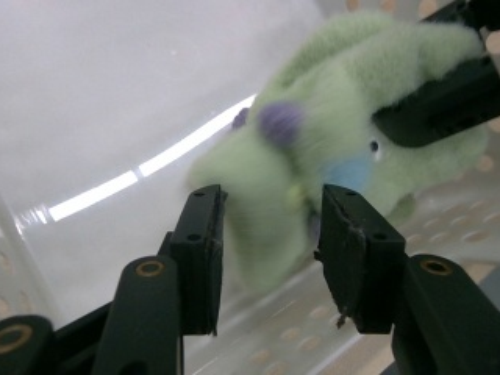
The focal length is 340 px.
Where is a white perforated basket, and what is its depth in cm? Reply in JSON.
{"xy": [67, 88], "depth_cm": 15.3}
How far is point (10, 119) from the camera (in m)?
0.144
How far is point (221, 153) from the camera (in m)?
0.113
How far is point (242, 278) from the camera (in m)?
0.131
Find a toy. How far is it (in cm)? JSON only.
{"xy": [308, 144], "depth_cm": 11.7}
